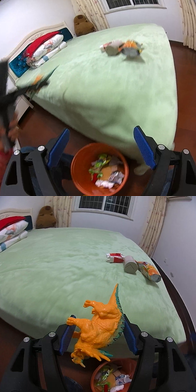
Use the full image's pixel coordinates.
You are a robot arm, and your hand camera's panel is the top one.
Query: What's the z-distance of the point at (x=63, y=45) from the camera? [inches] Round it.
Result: It's about 54 in away.
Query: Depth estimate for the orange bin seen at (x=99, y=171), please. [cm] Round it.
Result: The camera is 37 cm from the orange bin seen at (x=99, y=171).
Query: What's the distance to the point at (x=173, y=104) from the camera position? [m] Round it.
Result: About 0.16 m from the camera.
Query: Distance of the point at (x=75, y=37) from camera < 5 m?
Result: yes
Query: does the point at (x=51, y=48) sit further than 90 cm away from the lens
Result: yes
